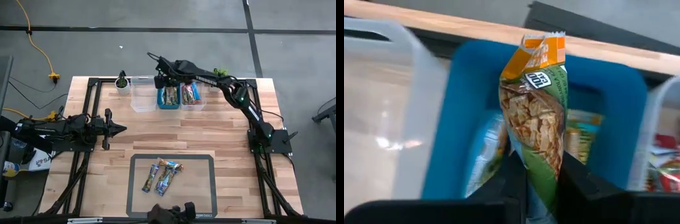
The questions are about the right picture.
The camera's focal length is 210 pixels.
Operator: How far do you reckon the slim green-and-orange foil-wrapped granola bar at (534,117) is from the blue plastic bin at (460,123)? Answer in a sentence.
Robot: The straight-line distance between the slim green-and-orange foil-wrapped granola bar at (534,117) and the blue plastic bin at (460,123) is 0.106 m.
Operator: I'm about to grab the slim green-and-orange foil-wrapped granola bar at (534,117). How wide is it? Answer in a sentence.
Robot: A grasp on the slim green-and-orange foil-wrapped granola bar at (534,117) requires a jaw opening of about 0.022 m.
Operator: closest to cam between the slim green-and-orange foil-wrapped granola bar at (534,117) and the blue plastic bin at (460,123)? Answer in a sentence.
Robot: Between the slim green-and-orange foil-wrapped granola bar at (534,117) and the blue plastic bin at (460,123), the one that comes first in depth is the slim green-and-orange foil-wrapped granola bar.
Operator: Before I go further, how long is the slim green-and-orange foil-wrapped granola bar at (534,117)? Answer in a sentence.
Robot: The physical length of the slim green-and-orange foil-wrapped granola bar at (534,117) comes to roughly 0.060 m.
